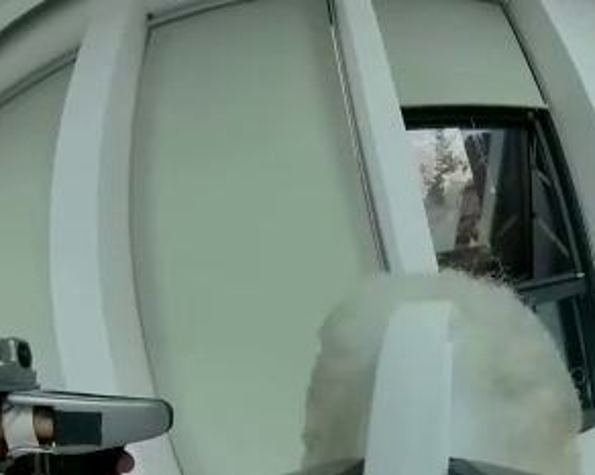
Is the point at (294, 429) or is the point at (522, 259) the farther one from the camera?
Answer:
the point at (522, 259)
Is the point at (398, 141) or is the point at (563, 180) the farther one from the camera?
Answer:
the point at (563, 180)
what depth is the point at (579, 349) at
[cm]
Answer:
86.8 centimetres
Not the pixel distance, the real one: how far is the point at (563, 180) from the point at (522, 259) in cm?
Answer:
41.4 centimetres
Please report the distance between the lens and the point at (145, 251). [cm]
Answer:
106.1 centimetres
